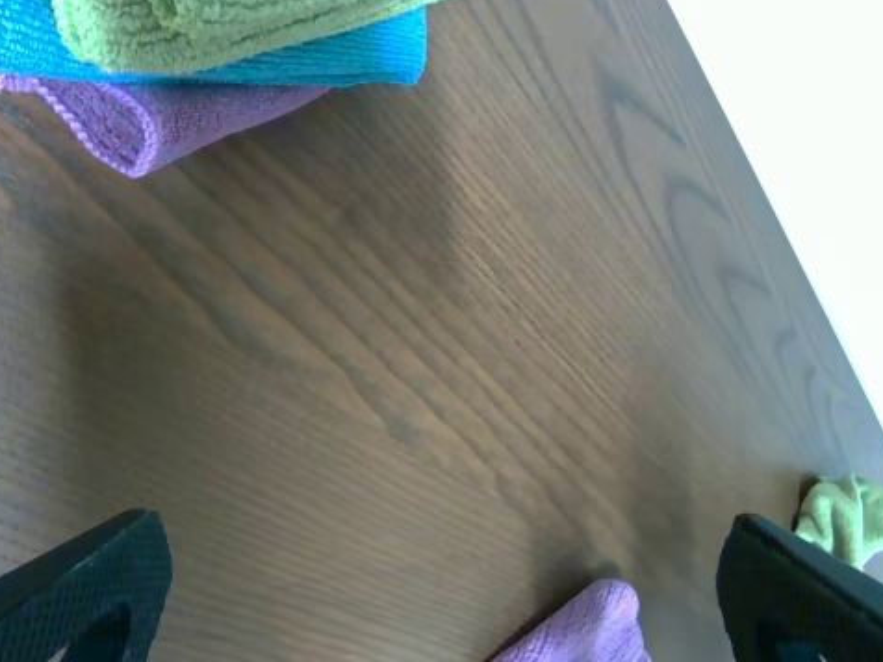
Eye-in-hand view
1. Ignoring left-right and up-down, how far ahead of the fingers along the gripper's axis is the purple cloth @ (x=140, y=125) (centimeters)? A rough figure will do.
~11 cm
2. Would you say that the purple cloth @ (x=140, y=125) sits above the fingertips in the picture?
yes
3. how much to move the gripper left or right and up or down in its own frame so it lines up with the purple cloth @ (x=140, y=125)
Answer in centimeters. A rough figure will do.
left 9 cm, then up 5 cm
